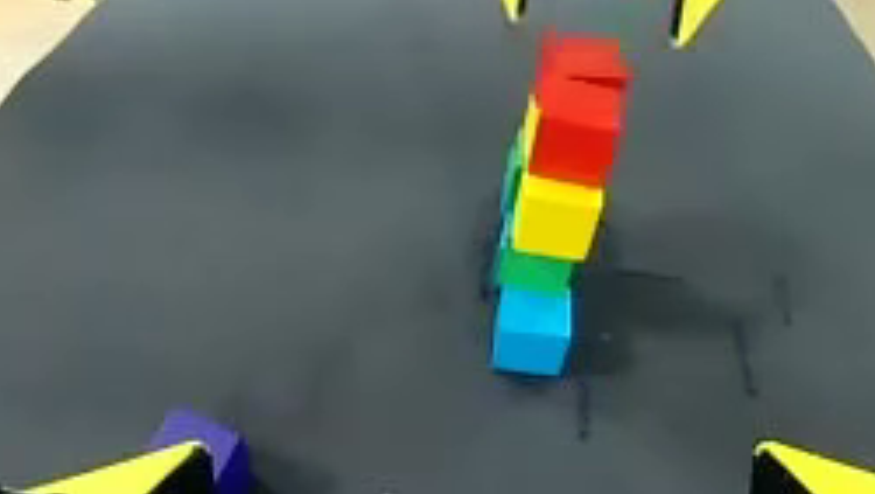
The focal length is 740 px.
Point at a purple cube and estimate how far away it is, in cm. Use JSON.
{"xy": [225, 439], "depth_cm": 24.1}
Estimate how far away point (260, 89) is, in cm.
45.8
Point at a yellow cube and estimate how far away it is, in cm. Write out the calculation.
Position in the image: (561, 218)
Edge pixels: (514, 211), (597, 228)
Apparent span = sqrt((597 - 514)^2 + (228 - 211)^2) = 85 px
Physical span: about 3.3 cm
Distance = focal length * physical span / apparent span = 740 * 3.3 / 85 = 28.7 cm
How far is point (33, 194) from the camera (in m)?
0.35
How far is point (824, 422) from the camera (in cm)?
32.4
